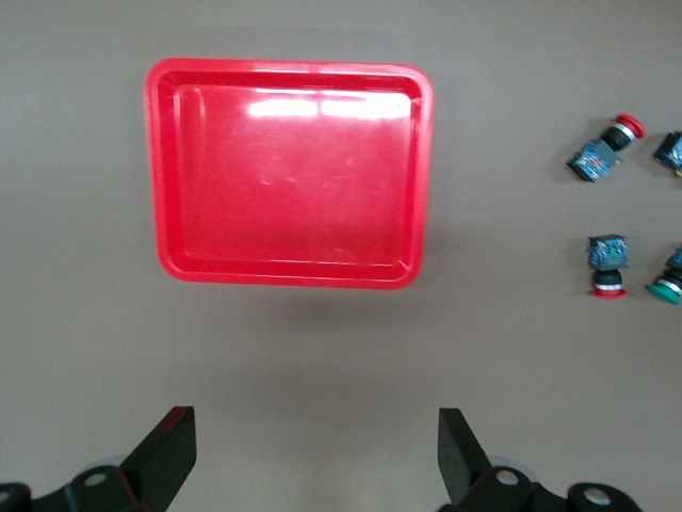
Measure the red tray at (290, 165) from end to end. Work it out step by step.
Actual size ≈ 33.2 cm
Edges: (152, 168), (428, 177)
Apparent size = √((428 − 152)² + (177 − 168)²) = 276 px
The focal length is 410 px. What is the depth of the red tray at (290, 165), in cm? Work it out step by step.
Distance = focal length × actual size / apparent size = 410 × 33.2 / 276 = 49.3 cm
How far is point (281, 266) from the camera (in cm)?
54.0
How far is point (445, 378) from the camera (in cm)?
58.0
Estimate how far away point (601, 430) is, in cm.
59.4
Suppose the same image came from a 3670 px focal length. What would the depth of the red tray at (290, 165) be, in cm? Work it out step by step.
Distance = focal length × actual size / apparent size = 3670 × 33.2 / 276 = 441.5 cm
